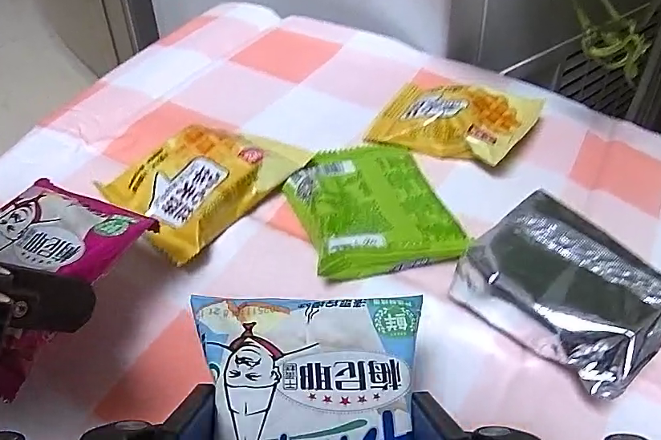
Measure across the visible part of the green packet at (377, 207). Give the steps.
Physical size ≈ 6.2 cm
Edges: (301, 224), (436, 195)
Size in pixels = √((436 - 301)² + (224 - 195)²) = 138 px
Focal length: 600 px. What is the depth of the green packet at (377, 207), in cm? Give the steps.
Depth = focal length × physical size / size in pixels = 600 × 6.2 / 138 = 27.0 cm
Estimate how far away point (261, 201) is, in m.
0.28
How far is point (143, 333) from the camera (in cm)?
23.0
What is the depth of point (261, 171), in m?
0.27
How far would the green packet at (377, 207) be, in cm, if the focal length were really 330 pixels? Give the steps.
Depth = focal length × physical size / size in pixels = 330 × 6.2 / 138 = 14.8 cm
